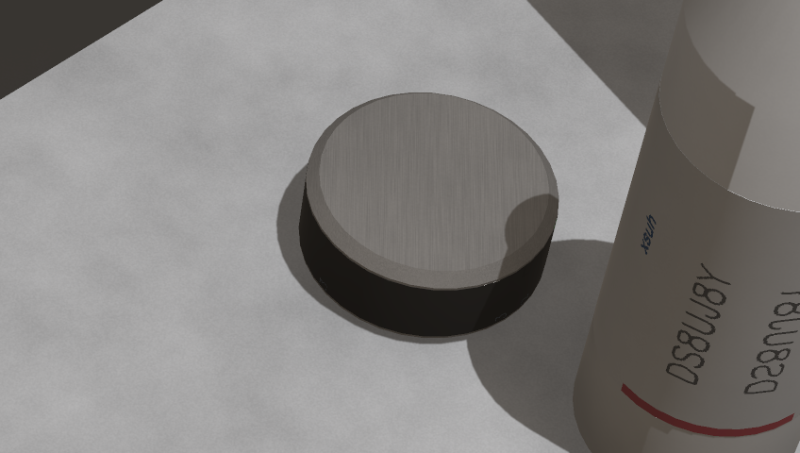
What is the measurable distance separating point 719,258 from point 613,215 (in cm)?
16.8

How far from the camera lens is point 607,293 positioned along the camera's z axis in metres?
0.848

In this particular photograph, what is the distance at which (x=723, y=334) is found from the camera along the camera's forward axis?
808mm

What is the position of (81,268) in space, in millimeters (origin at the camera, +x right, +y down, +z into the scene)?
(-106, 14, 909)

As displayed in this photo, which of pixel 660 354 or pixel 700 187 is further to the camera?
pixel 660 354

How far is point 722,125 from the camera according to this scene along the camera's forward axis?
0.750m

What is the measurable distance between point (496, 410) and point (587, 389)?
0.109ft

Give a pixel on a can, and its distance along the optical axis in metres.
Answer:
(427, 214), 0.896 metres

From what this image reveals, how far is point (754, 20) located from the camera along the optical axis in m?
0.731

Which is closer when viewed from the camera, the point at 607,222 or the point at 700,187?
the point at 700,187

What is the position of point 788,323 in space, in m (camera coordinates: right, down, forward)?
(0.114, 0.028, 0.804)

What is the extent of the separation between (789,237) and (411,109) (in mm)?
191

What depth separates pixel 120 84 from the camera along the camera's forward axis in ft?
3.159

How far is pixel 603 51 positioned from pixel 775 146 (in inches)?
10.30

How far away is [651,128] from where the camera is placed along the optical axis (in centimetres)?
79.2

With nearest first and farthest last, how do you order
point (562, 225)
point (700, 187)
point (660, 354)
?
1. point (700, 187)
2. point (660, 354)
3. point (562, 225)

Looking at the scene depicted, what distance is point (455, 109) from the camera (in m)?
0.927

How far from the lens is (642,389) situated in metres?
0.844
